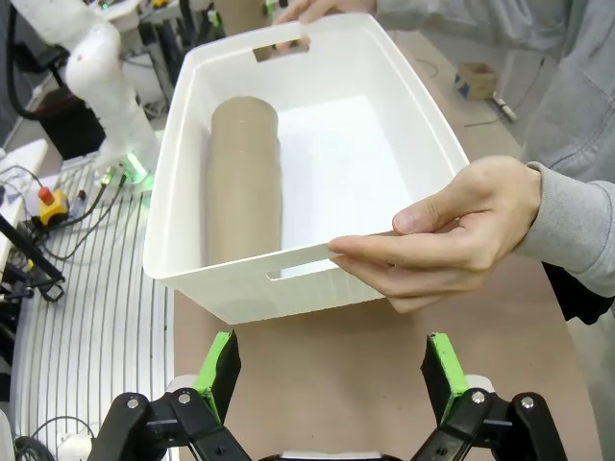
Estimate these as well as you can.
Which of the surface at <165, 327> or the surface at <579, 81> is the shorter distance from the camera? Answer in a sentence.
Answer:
The nearer one is the surface at <579, 81>.
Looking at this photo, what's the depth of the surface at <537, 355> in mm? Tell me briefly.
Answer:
404 mm or so.
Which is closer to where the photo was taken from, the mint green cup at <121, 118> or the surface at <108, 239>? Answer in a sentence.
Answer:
I'd need a view that shows the mint green cup, and this one doesn't.
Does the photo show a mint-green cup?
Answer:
no
